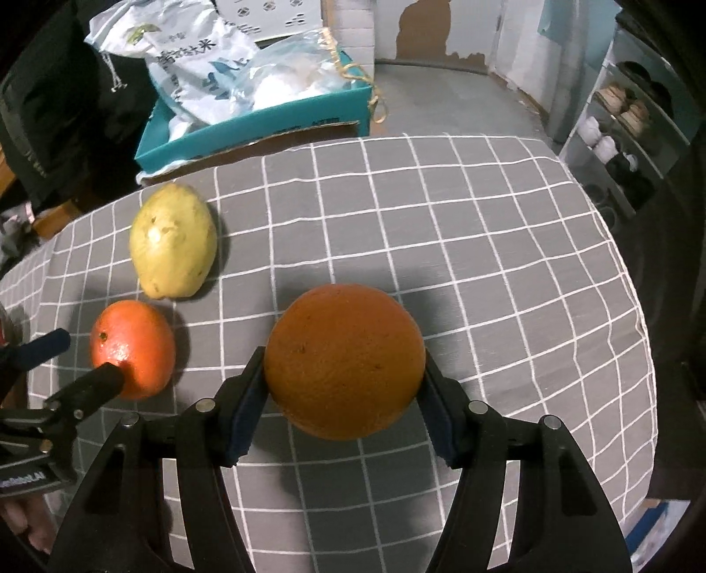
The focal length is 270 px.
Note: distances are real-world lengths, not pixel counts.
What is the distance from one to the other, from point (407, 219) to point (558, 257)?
0.127 meters

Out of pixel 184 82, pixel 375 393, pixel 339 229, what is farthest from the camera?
pixel 184 82

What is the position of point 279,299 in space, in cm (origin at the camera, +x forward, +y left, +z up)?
(17.4, 4.0, -0.9)

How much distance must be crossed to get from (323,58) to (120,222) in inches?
12.59

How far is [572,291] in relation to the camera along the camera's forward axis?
149mm

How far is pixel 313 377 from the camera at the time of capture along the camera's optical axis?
0.081 meters

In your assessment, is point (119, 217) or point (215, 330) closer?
point (215, 330)

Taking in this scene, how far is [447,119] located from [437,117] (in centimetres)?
3.8

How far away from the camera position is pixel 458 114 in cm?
85.5

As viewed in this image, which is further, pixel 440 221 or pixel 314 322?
pixel 440 221

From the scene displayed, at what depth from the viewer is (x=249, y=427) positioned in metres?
0.078

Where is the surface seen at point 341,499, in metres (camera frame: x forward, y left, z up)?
(0.123, 0.000, -0.125)

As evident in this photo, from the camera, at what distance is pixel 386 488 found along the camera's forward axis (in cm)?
12.5

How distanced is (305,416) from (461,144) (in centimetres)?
23.7

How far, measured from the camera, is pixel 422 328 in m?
0.165

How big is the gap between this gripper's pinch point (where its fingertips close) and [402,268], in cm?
8.0

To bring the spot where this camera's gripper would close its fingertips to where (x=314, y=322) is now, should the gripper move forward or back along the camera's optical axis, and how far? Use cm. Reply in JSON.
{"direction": "back", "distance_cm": 4.1}

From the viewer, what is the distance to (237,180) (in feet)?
0.624

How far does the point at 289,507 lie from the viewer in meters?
0.120

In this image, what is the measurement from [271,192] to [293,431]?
166 mm

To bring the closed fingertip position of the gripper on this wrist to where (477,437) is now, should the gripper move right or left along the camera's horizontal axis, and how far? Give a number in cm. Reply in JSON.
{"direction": "right", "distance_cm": 3.7}

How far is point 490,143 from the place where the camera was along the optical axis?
0.655 ft

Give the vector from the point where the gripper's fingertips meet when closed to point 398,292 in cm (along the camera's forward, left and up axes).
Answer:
(4.5, -3.6, 3.2)

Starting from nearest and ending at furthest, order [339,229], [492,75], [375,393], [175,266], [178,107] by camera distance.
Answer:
[375,393], [175,266], [339,229], [178,107], [492,75]

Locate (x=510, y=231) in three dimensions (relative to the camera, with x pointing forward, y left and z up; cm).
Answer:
(18.0, -13.2, 4.2)

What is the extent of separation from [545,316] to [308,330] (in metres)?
0.167

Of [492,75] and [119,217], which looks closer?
[119,217]
